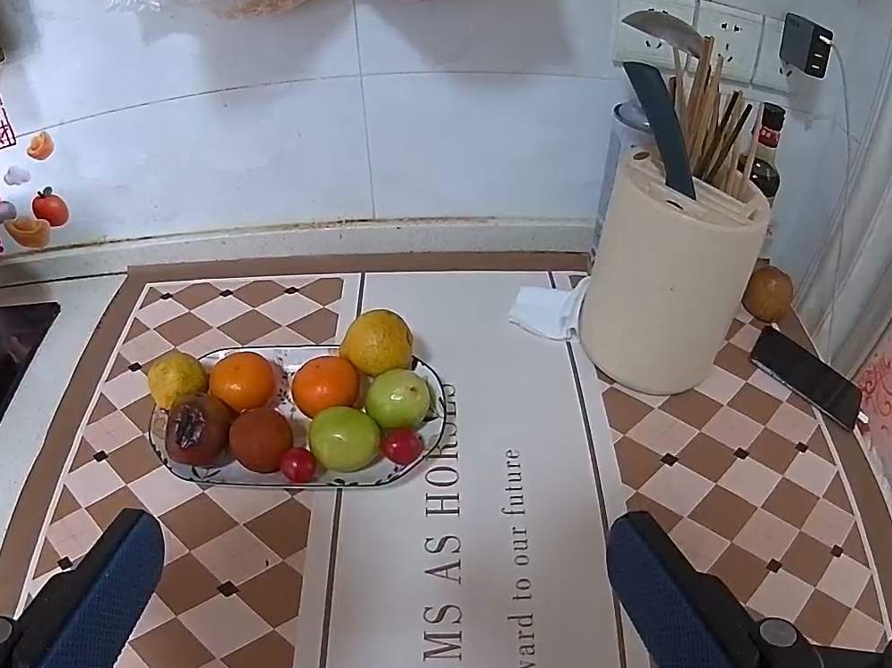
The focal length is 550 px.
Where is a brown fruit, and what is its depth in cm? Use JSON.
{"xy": [260, 435], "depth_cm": 44.5}
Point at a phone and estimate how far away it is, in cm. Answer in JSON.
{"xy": [775, 354], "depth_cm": 52.4}
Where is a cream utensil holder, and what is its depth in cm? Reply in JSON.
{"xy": [676, 262], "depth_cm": 40.3}
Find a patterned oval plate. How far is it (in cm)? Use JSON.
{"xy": [285, 358], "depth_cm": 55.1}
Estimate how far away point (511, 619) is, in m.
0.380
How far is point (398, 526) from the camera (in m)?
0.442
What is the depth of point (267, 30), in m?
0.483
